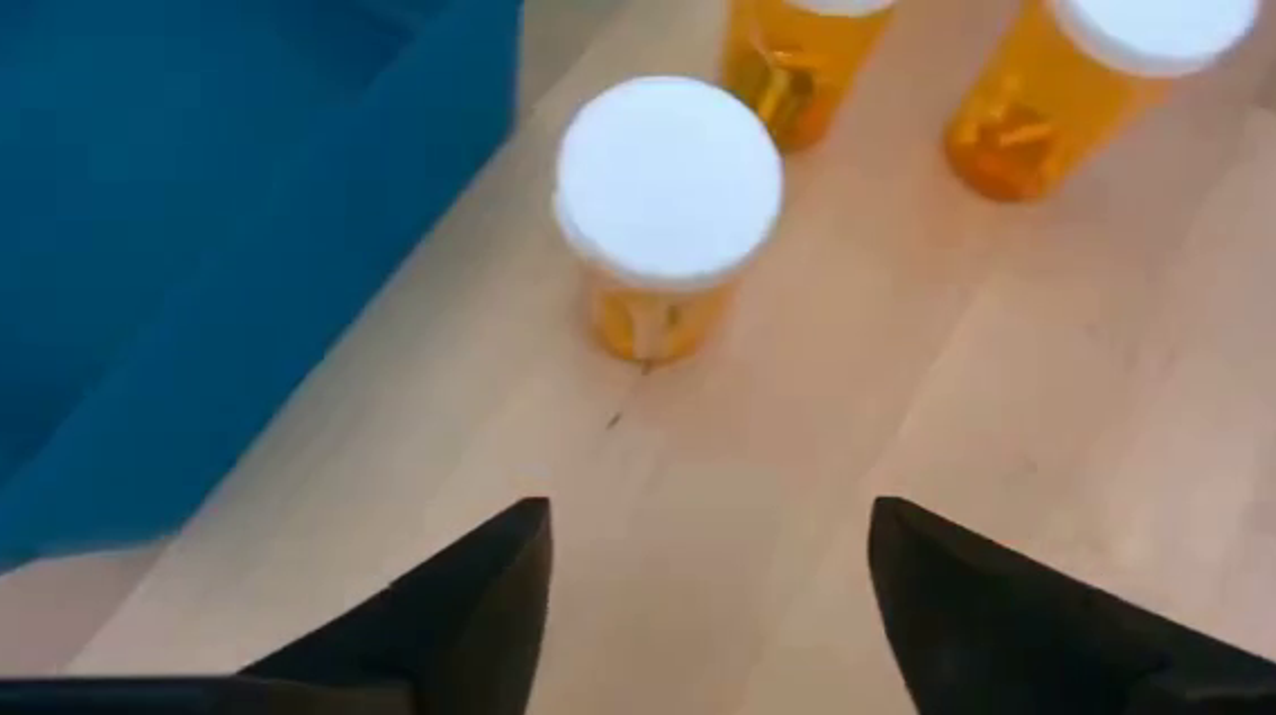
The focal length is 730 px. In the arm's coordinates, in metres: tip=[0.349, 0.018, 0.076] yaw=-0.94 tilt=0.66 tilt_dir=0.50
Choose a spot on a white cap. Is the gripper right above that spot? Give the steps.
White cap: pixel (669, 165)
Spot straight below the gripper: (642, 586)
Offset right in the picture: about -0.001 m
Offset up in the picture: about 0.084 m
Picture right, in the arm's axes = (cos(yaw), sin(yaw)) = (cos(-0.94), sin(-0.94)) = (0.590, -0.808)
Picture up, in the arm's axes = (-sin(yaw), cos(yaw)) = (0.808, 0.590)
Move = offset right * picture right + offset up * picture up = -0.001 * (0.590, -0.808) + 0.084 * (0.808, 0.590) = (0.067, 0.050) m
New position = tip + move = (0.349, 0.018) + (0.067, 0.050) = (0.416, 0.068) m
Distance to move = sqrt(0.067^2 + 0.050^2) = 0.084 m
Lined up (within 0.02 m)? 0.084 >= 0.02, so no
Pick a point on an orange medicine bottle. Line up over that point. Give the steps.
Orange medicine bottle: pixel (1090, 59)
Spot straight below the gripper: (642, 586)
Offset right in the picture: about 0.107 m
Offset up in the picture: about 0.125 m
Picture right, in the arm's axes = (cos(yaw), sin(yaw)) = (cos(-0.94), sin(-0.94)) = (0.590, -0.808)
Picture up, in the arm's axes = (-sin(yaw), cos(yaw)) = (0.808, 0.590)
Move = offset right * picture right + offset up * picture up = 0.107 * (0.590, -0.808) + 0.125 * (0.808, 0.590) = (0.164, -0.013) m
New position = tip + move = (0.349, 0.018) + (0.164, -0.013) = (0.513, 0.005) m
Distance to move = sqrt(0.164^2 + (-0.013)^2) = 0.165 m
Lined up to begin with (within 0.02 m)? 0.165 >= 0.02, so no
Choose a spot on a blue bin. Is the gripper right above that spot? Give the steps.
Blue bin: pixel (194, 158)
Spot straight below the gripper: (642, 586)
Offset right in the picture: about -0.137 m
Offset up in the picture: about 0.125 m
Picture right, in the arm's axes = (cos(yaw), sin(yaw)) = (cos(-0.94), sin(-0.94)) = (0.590, -0.808)
Picture up, in the arm's axes = (-sin(yaw), cos(yaw)) = (0.808, 0.590)
Move = offset right * picture right + offset up * picture up = -0.137 * (0.590, -0.808) + 0.125 * (0.808, 0.590) = (0.020, 0.184) m
New position = tip + move = (0.349, 0.018) + (0.020, 0.184) = (0.369, 0.202) m
Distance to move = sqrt(0.020^2 + 0.184^2) = 0.185 m
Lined up (within 0.02 m)? 0.185 >= 0.02, so no
